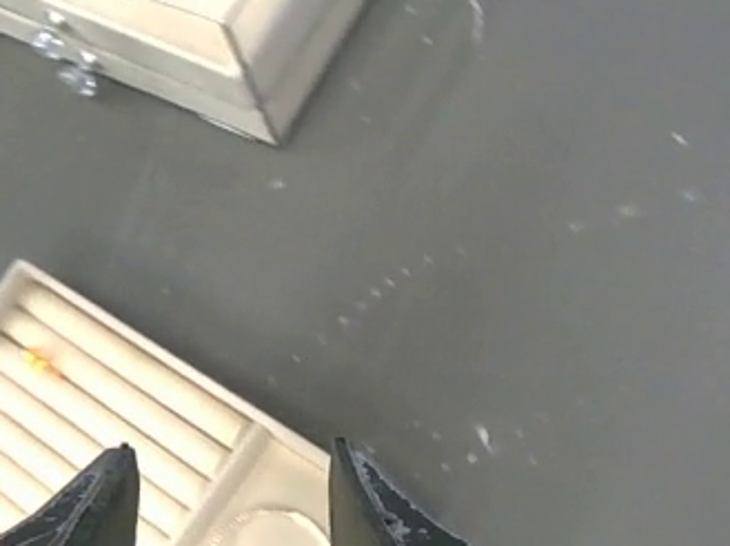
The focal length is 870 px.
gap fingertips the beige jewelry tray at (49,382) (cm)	29
